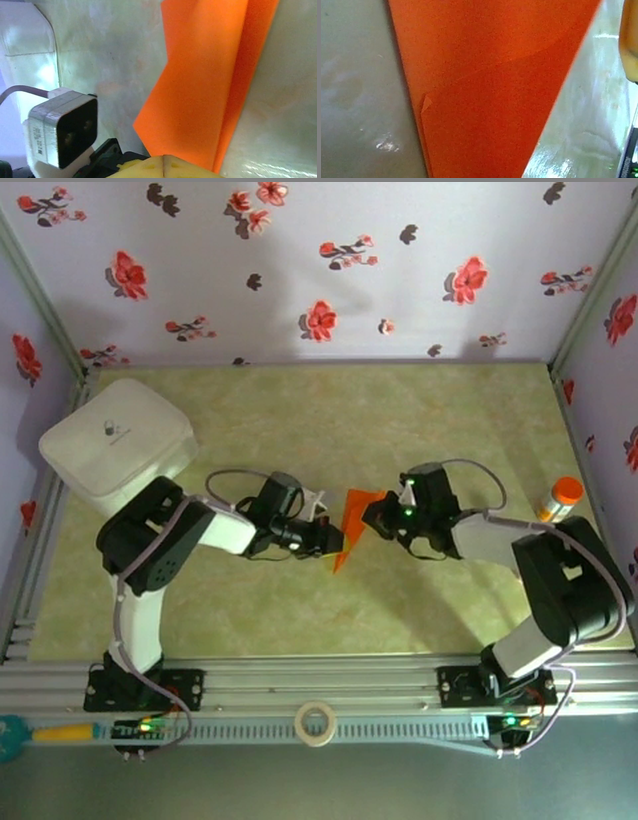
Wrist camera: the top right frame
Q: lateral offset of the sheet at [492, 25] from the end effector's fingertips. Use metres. Left: 0.006m.
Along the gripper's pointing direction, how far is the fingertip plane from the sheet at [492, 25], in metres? Roughly 0.018m.
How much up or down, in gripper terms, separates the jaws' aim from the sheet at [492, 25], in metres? Up: 0.047m.
